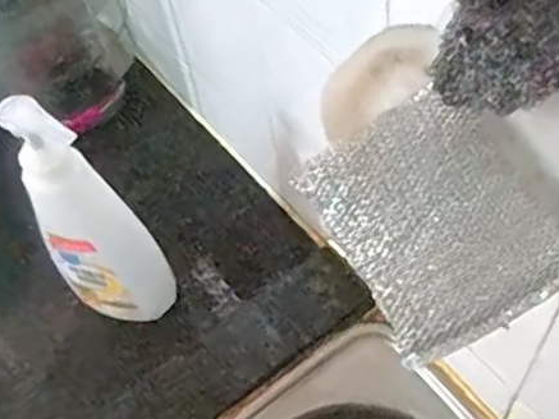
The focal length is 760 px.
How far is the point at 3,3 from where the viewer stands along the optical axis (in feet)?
2.407

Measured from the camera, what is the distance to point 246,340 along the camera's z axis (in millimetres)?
701

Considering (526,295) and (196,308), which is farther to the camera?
(196,308)

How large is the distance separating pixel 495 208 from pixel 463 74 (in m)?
0.068

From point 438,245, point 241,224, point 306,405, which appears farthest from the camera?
point 241,224

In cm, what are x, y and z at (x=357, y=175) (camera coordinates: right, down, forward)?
(3.7, -1.6, 35.6)

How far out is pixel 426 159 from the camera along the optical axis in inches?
13.79

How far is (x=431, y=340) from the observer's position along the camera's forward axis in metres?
0.343

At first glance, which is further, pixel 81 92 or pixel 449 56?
pixel 81 92

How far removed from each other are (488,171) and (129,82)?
56.2cm

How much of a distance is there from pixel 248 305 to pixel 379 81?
1.250 feet

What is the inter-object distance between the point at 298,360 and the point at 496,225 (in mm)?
379

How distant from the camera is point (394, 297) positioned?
0.343 metres

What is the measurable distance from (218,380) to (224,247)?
5.58 inches

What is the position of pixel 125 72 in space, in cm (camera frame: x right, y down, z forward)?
(-16.6, -14.8, 82.3)

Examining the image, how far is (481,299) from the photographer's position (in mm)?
333

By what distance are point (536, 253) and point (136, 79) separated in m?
0.590

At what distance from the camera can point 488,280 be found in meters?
0.332

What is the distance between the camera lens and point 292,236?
75.7 cm

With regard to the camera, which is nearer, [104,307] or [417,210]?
[417,210]

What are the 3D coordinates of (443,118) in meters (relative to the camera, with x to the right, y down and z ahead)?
(0.077, -0.043, 0.353)

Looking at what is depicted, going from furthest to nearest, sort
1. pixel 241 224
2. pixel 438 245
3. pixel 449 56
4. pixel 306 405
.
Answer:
1. pixel 241 224
2. pixel 306 405
3. pixel 438 245
4. pixel 449 56

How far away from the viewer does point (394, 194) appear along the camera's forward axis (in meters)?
0.349
